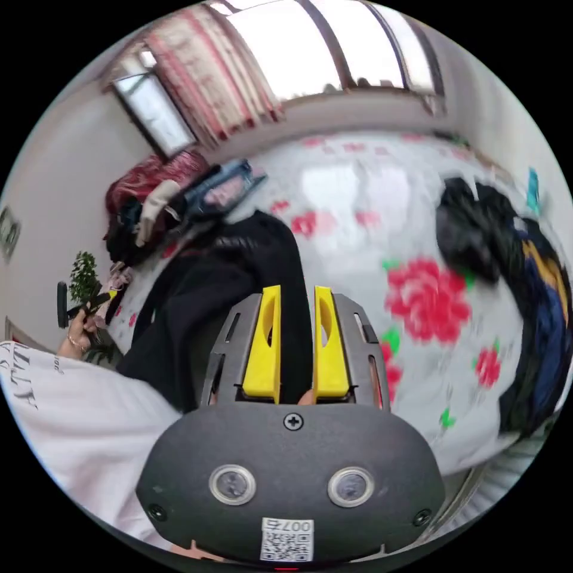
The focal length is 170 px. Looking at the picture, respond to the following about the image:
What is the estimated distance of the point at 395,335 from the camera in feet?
0.756

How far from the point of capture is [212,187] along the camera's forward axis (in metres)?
0.514

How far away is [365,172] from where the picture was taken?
0.515m

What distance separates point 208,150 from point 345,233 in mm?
1807

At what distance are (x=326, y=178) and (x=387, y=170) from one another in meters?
0.259

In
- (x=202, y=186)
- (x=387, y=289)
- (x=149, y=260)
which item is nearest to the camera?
(x=387, y=289)

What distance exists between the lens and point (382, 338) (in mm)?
235

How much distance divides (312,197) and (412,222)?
32.1 centimetres

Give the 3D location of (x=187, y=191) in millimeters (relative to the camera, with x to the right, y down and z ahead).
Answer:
(-387, -386, 510)

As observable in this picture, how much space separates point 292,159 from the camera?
2.630ft

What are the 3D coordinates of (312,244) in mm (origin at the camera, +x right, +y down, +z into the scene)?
(60, -112, 388)

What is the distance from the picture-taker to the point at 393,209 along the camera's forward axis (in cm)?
37.3

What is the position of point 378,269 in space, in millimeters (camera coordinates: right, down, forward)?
(180, -43, 300)

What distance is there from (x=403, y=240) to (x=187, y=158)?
2014 mm

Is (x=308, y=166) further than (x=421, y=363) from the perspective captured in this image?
Yes

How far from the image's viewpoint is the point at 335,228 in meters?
0.393

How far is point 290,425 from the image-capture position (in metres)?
0.044

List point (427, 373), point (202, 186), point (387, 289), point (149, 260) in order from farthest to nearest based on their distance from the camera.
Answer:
point (149, 260)
point (202, 186)
point (387, 289)
point (427, 373)

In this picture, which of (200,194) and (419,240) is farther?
(200,194)

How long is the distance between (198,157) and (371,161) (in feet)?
5.681

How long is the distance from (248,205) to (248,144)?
48.18 inches

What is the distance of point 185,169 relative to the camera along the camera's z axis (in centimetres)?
122.4

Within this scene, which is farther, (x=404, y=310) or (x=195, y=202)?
(x=195, y=202)
